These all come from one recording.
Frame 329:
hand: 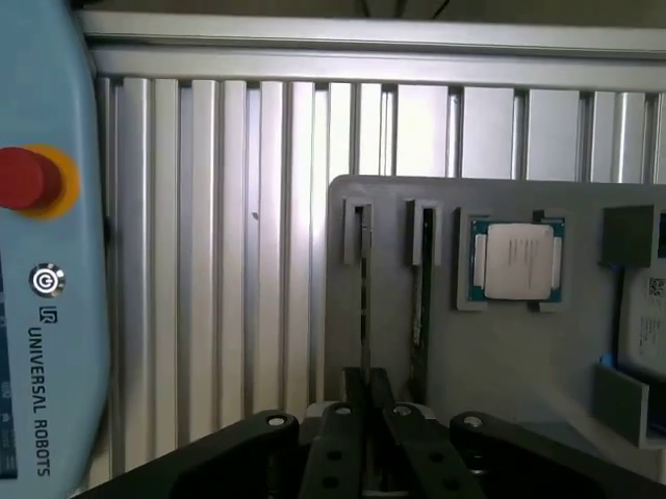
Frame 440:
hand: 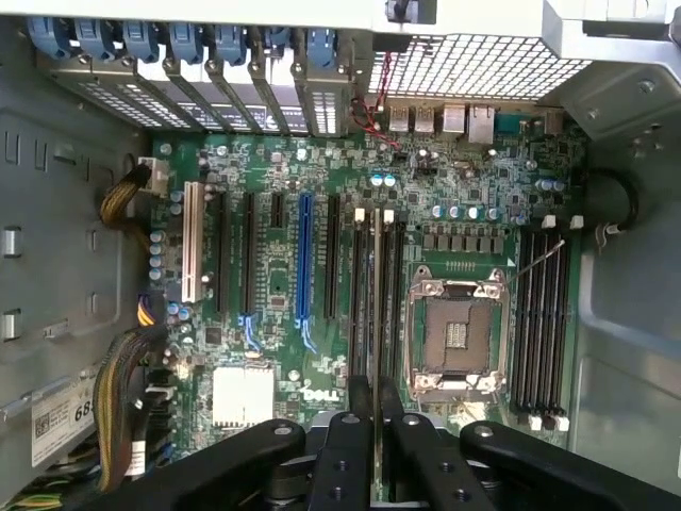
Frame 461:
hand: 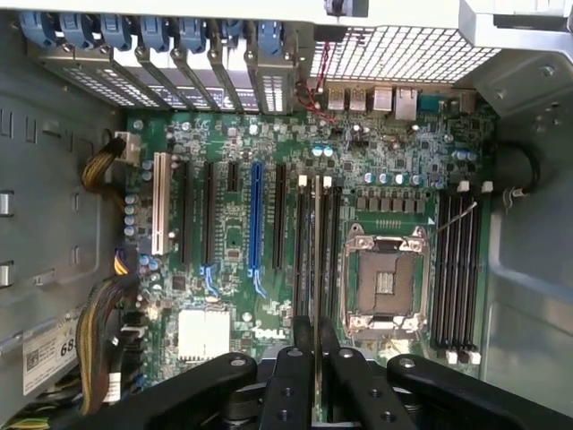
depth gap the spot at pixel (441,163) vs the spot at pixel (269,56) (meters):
0.113
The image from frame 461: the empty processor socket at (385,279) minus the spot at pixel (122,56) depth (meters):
0.115
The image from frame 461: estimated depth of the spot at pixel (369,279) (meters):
0.310
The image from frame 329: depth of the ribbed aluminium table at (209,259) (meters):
0.244
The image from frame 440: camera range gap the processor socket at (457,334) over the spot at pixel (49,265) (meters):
0.101
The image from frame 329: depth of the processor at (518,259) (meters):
0.226
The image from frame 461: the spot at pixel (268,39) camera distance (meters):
0.181
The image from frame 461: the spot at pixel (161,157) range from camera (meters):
0.292
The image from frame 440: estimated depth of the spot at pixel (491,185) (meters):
0.310
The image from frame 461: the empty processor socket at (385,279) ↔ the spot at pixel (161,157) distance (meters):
0.219
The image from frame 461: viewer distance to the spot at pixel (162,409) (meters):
0.078
